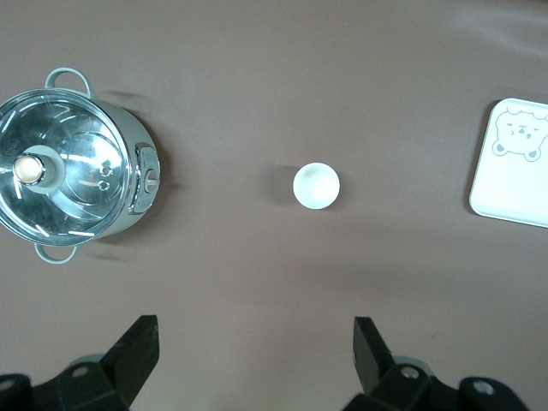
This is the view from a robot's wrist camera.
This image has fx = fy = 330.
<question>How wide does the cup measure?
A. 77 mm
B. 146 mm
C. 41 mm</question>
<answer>A. 77 mm</answer>
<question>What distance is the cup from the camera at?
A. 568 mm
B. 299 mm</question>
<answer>A. 568 mm</answer>
